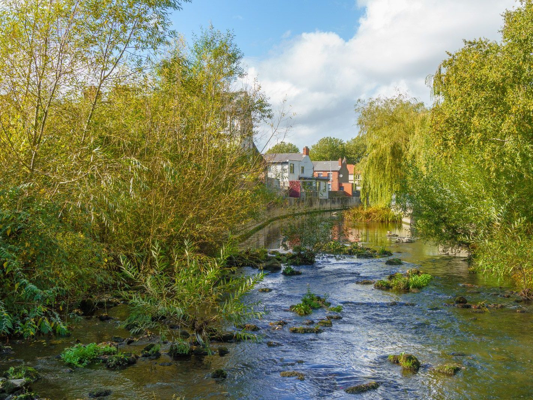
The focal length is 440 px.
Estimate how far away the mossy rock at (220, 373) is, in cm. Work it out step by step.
Edge pixels: (211, 374), (227, 375)
Actual size ~ 26.1 cm
Size in pixels = sqrt((227 - 211)**2 + (375 - 374)**2) = 16 px
Depth = focal length * actual size / size in pixels = 440 * 26.1 / 16 = 717.8 cm
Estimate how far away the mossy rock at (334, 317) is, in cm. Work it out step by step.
Edge pixels: (326, 317), (342, 317)
Actual size ~ 38.7 cm
Size in pixels = 342 - 326 = 16 px
Depth = focal length * actual size / size in pixels = 440 * 38.7 / 16 = 1064.2 cm
